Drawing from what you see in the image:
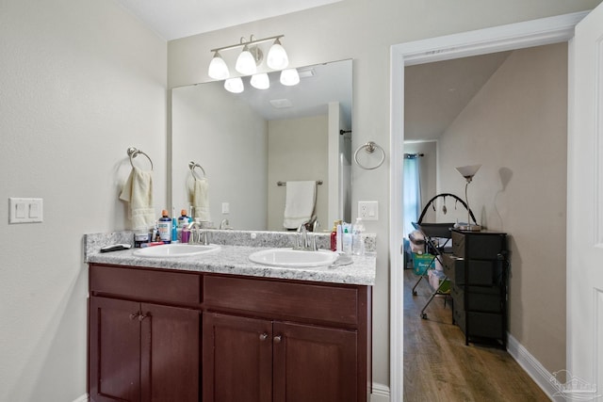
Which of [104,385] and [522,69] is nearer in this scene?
[104,385]

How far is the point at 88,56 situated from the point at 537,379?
3.38m

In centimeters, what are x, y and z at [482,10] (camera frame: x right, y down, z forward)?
(95, -99, 142)

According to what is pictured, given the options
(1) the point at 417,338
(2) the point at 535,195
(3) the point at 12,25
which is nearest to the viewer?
(3) the point at 12,25

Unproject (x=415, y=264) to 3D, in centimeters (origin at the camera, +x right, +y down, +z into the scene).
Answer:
(189, 105, 455)

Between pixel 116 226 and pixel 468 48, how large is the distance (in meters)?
2.25

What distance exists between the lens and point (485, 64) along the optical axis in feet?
7.97

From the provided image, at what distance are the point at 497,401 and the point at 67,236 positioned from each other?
2.58m

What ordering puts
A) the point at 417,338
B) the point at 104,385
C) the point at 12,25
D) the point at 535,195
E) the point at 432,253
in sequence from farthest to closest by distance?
the point at 432,253
the point at 417,338
the point at 535,195
the point at 104,385
the point at 12,25

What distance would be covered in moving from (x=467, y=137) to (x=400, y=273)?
269 centimetres

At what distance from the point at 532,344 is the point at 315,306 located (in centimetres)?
184

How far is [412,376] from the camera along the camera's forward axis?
73.0 inches

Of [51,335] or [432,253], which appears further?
[432,253]

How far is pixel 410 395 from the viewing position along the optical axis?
5.45 feet

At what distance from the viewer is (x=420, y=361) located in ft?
6.64

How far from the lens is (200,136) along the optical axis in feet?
6.55

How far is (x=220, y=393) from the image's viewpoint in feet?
3.92

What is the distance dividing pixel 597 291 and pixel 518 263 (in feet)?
3.17

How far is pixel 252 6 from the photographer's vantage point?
5.47 feet

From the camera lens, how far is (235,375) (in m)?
1.18

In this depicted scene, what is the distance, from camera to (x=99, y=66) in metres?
1.55

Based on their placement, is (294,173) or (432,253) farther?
(432,253)

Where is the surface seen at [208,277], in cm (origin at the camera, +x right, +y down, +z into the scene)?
(-42, 35, 124)
